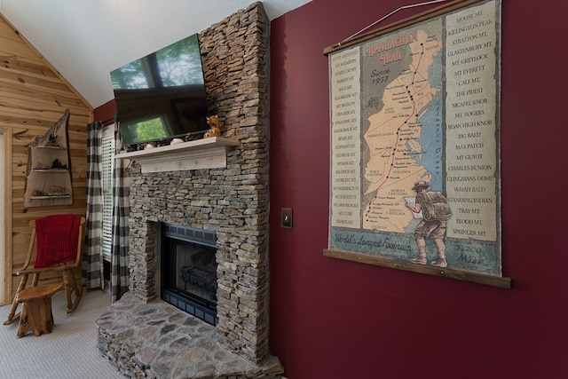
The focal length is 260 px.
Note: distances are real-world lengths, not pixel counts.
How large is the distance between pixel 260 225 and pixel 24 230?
332cm

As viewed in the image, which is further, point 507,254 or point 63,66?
point 63,66

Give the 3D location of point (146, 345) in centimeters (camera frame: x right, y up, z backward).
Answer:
(-97, -111, -184)

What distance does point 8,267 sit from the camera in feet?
9.89

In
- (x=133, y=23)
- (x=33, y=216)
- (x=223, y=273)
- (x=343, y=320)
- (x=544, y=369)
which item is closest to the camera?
(x=544, y=369)

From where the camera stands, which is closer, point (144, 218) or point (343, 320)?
point (343, 320)

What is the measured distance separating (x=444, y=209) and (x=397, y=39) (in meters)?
0.85

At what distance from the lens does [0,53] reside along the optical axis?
2.99 meters

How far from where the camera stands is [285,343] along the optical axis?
171 cm

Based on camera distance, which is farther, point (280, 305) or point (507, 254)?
point (280, 305)

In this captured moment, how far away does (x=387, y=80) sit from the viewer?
131cm

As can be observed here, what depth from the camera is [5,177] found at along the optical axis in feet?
9.94

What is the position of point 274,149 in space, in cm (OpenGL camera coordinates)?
(-6, 27, -174)

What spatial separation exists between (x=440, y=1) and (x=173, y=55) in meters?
1.66

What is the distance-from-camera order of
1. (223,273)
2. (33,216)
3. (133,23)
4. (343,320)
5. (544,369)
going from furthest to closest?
(33,216) > (133,23) > (223,273) > (343,320) > (544,369)

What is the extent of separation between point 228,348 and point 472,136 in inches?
74.3

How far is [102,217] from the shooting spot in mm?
3451

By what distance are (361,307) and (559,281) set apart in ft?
2.66

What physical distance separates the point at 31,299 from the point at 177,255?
1309 mm

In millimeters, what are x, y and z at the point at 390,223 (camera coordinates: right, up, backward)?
(536, -169, -1303)

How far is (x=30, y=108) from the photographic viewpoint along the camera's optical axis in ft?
10.4

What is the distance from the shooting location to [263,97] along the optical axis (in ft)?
5.58

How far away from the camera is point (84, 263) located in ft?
11.2
